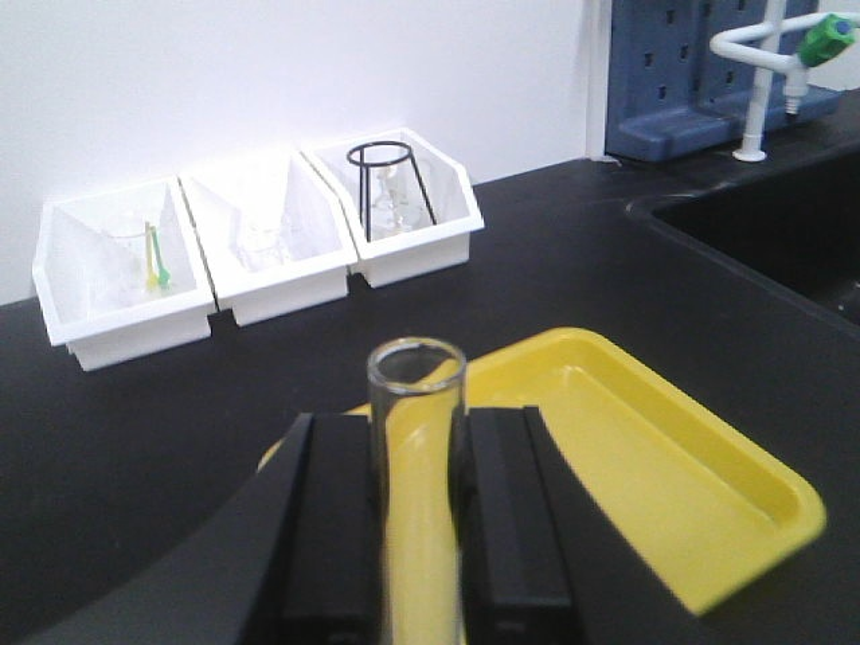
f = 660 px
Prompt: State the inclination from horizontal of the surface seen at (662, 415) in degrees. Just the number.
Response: 71

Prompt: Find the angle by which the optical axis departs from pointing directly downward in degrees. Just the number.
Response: 55

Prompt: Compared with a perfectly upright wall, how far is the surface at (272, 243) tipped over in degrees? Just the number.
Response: 76

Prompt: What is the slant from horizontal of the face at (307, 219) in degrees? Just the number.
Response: 79

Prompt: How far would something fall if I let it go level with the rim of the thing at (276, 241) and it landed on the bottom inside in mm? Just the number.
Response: 103

